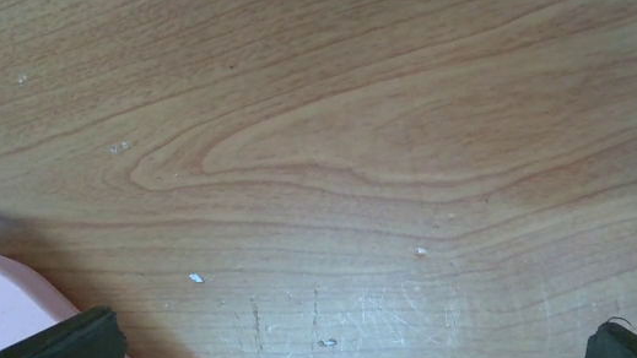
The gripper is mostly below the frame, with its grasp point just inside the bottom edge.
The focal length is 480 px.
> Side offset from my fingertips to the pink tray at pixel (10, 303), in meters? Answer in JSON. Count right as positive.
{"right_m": -0.127}
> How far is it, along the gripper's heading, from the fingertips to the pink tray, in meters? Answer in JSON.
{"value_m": 0.062}
